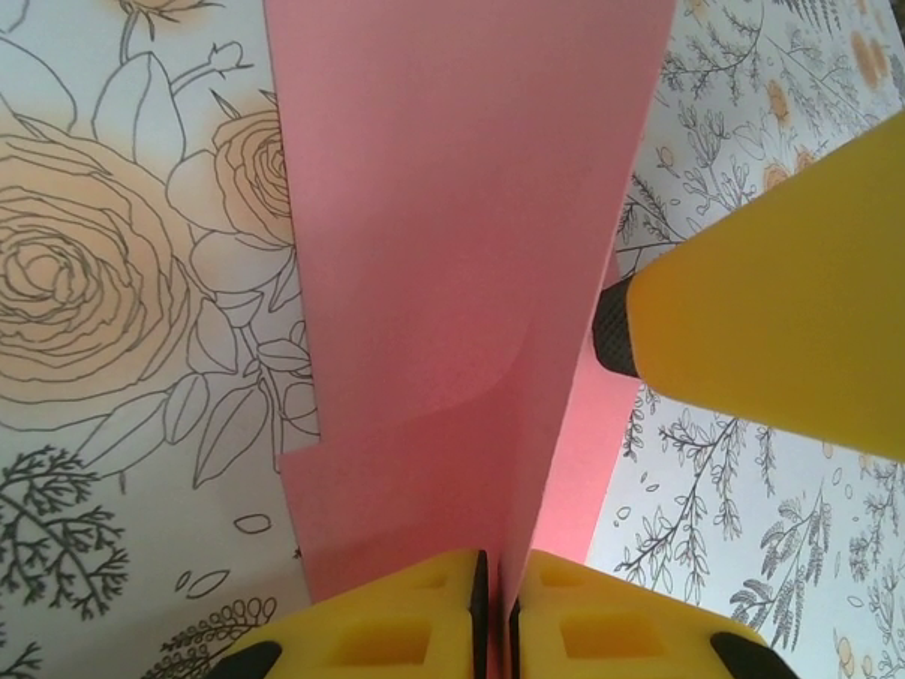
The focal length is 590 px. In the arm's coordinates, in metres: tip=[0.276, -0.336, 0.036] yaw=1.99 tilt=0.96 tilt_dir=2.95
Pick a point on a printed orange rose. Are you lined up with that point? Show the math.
Printed orange rose: pixel (101, 296)
Where the gripper would land if lowered vertically: (426, 568)
Error right in the picture ≈ -0.059 m
Error up in the picture ≈ 0.040 m
Picture right, in the arm's axes = (cos(yaw), sin(yaw)) = (cos(1.99), sin(1.99)) = (-0.407, 0.913)
Picture up, in the arm's axes = (-sin(yaw), cos(yaw)) = (-0.913, -0.407)
Move = error right × picture right + error up × picture up = -0.059 × (-0.407, 0.913) + 0.040 × (-0.913, -0.407) = (-0.013, -0.070) m
Target = tip + move = (0.276, -0.336) + (-0.013, -0.070) = (0.263, -0.406) m
Length of the move = √((-0.013)² + (-0.070)²) = 0.071 m
Lined up (within 0.02 m)? 0.071 ≥ 0.02, so no
